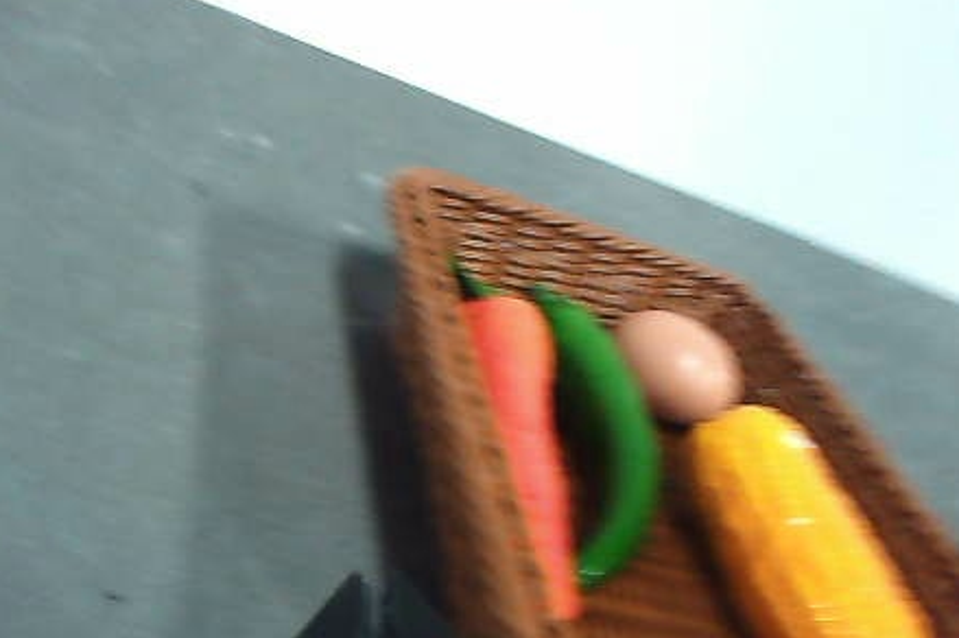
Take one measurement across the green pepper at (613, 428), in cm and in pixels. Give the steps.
True span ≈ 3.1 cm
Endpoints: (574, 435), (656, 421)
Apparent span = √((656 - 574)² + (435 - 421)²) = 83 px
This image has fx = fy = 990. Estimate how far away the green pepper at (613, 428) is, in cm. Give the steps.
Depth = focal length · true span / apparent span = 990 · 3.1 / 83 = 37.0 cm
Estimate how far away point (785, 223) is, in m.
0.841
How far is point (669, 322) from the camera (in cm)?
43.8
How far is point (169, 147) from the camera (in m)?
0.492
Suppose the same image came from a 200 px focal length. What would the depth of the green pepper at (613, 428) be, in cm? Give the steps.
Depth = focal length · true span / apparent span = 200 · 3.1 / 83 = 7.5 cm
